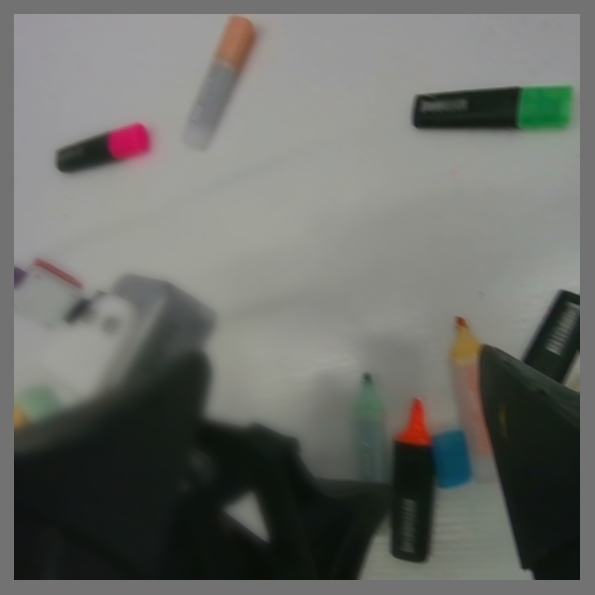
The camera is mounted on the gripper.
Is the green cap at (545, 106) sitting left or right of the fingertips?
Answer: It's right for the green cap at (545, 106).
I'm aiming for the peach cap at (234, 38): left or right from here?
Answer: I'd say left.
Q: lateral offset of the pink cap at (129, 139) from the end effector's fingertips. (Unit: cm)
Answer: Just about 19.9 centimetres to the left.
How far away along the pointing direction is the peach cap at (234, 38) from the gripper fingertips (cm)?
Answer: Something like 34.1 centimetres.
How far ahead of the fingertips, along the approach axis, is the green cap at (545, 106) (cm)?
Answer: It's 20.7 centimetres.
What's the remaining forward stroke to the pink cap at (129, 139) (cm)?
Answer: Around 29.6 centimetres to go.
